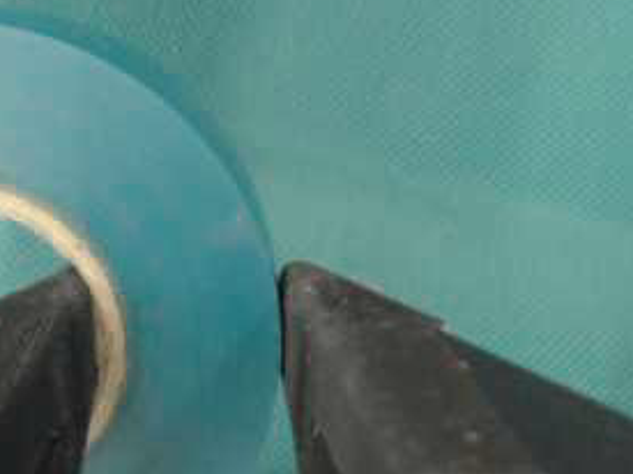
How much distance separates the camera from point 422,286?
0.262 metres

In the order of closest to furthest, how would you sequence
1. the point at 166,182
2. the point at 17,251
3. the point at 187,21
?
the point at 166,182 → the point at 17,251 → the point at 187,21

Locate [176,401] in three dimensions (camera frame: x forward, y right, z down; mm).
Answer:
(160, -15, 18)

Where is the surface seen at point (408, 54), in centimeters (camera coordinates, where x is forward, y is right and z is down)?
(26.6, 1.6, -3.2)

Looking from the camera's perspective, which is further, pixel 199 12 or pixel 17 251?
pixel 199 12

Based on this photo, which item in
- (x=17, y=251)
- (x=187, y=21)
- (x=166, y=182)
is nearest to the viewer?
(x=166, y=182)

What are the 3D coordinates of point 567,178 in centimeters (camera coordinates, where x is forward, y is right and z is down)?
(27.4, 4.5, -1.1)

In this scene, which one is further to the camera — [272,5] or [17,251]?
[272,5]

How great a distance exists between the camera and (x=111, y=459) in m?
0.160

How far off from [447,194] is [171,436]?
116mm

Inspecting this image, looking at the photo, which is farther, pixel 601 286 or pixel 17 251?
pixel 601 286

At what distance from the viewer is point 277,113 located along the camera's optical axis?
25.7cm

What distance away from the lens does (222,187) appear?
0.157 meters

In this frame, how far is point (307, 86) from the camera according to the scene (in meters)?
0.259

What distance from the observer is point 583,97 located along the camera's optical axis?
0.908 ft

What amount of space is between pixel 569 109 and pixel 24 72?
0.144 meters

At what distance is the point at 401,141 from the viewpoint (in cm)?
26.4

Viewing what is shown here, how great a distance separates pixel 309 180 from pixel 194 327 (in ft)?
0.332

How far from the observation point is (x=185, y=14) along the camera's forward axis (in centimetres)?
25.4

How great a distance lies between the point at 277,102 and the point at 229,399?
0.105 meters

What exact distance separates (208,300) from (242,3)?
10.9cm

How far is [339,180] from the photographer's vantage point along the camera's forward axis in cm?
25.9
